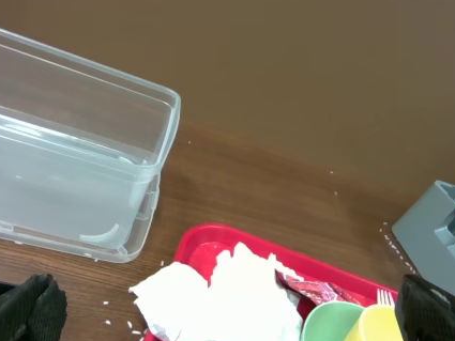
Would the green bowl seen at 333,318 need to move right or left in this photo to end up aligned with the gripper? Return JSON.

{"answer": "left"}

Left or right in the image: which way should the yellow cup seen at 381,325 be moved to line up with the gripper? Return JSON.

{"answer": "left"}

